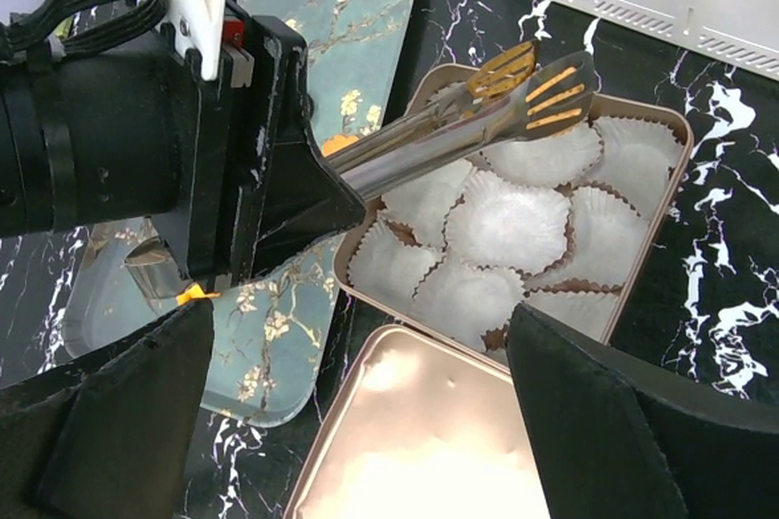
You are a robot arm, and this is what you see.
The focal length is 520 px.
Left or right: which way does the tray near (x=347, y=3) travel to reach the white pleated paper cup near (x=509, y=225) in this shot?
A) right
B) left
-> A
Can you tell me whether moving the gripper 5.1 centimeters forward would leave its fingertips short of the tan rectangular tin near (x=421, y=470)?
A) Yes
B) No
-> B
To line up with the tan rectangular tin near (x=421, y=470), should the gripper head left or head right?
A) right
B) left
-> A
